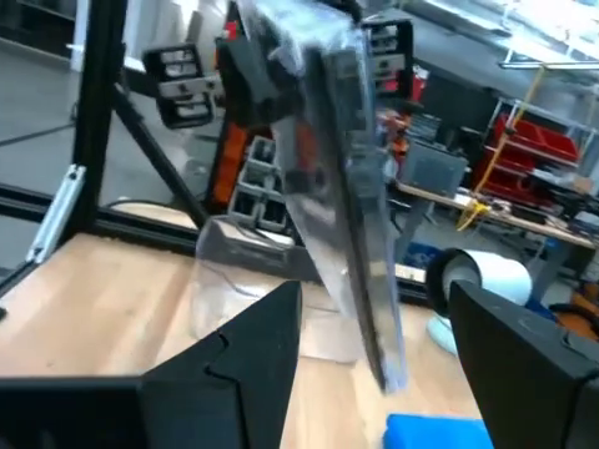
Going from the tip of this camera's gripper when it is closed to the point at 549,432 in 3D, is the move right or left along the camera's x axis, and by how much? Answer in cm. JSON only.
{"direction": "right", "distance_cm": 2.0}

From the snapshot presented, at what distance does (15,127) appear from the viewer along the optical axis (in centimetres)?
316.7

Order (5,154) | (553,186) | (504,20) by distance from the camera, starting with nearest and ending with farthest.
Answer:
(5,154)
(553,186)
(504,20)

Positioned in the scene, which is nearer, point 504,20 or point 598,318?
point 598,318

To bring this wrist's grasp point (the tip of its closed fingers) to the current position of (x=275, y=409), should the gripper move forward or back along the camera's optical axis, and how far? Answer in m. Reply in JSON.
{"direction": "back", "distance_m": 0.027}

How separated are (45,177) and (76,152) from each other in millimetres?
2509

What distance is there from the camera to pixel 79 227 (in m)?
0.64

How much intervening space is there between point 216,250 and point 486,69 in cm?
471.7

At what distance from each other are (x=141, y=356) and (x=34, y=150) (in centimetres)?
318.0

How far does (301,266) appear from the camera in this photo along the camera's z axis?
2.281ft

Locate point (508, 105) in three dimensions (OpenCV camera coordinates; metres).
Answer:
(2.224, -1.270, 4.094)

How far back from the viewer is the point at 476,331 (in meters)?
0.09

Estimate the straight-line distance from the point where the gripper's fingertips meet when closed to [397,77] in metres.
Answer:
0.22

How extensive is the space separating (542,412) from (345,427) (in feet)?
1.32

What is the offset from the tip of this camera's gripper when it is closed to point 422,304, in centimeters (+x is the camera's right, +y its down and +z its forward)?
(20.5, 12.9, 61.6)

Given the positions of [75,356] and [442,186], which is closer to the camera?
[75,356]

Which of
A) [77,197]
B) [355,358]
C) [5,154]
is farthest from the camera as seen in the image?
[5,154]

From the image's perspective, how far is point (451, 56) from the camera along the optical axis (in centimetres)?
442.4

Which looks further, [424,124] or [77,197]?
[424,124]

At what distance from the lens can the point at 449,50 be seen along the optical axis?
14.462ft

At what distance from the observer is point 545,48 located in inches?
160.44

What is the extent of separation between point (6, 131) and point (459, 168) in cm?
310.4

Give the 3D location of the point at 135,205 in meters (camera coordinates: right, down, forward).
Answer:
(-0.300, -0.035, 0.774)

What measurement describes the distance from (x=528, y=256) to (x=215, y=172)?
9.081 feet

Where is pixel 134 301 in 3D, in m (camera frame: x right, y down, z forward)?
(-0.207, 0.097, 0.529)

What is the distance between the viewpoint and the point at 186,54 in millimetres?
293

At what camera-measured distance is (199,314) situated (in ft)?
1.76
